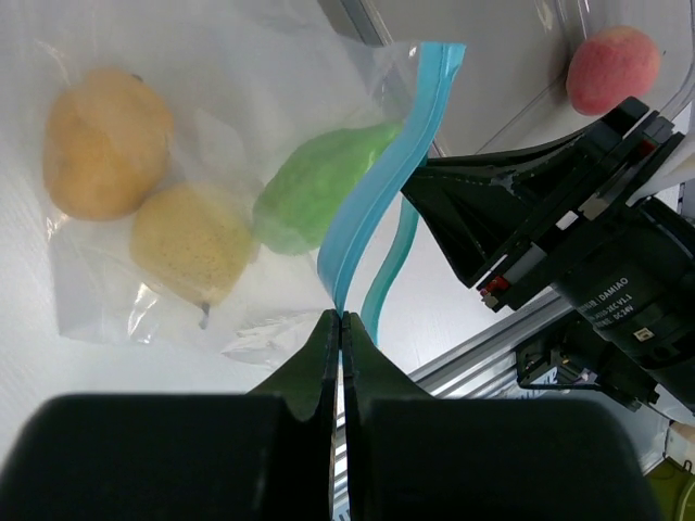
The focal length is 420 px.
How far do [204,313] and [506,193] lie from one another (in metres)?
0.26

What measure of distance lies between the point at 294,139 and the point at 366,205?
0.23m

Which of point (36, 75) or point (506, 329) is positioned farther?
point (506, 329)

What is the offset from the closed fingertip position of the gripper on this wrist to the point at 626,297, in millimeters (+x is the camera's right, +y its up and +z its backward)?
(119, 5, -28)

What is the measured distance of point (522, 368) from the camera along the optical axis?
57.2 cm

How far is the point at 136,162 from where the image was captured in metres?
0.28

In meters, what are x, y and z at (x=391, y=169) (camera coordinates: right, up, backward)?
(0.013, 0.030, -0.132)

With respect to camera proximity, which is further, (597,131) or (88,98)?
(88,98)

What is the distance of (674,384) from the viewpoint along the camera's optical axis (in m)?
0.18

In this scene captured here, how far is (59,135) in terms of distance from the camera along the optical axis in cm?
26.8

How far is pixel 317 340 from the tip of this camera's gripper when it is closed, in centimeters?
4.0

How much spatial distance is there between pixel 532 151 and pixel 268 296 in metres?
0.24

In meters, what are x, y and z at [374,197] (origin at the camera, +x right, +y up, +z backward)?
(0.008, 0.021, -0.129)

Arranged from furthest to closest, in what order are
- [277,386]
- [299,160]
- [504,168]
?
[299,160] → [504,168] → [277,386]

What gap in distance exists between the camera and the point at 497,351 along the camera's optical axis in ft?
1.80

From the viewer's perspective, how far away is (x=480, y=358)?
53.9 centimetres

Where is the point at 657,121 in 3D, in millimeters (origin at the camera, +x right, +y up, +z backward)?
(126, 59, -171)

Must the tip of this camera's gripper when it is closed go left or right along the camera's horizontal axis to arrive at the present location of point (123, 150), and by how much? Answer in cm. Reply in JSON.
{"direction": "left", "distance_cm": 14.6}

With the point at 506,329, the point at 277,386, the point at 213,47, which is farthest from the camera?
the point at 506,329

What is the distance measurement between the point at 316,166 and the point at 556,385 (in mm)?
518

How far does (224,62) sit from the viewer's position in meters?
0.30

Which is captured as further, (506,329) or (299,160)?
(506,329)

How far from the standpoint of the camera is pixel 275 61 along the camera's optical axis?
31.5 cm

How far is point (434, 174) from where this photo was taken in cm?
22.5

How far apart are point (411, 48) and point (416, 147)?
268 mm

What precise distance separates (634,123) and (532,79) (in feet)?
0.94

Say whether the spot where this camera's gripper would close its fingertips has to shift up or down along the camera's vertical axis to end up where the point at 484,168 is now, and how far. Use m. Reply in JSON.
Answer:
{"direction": "up", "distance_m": 0.068}
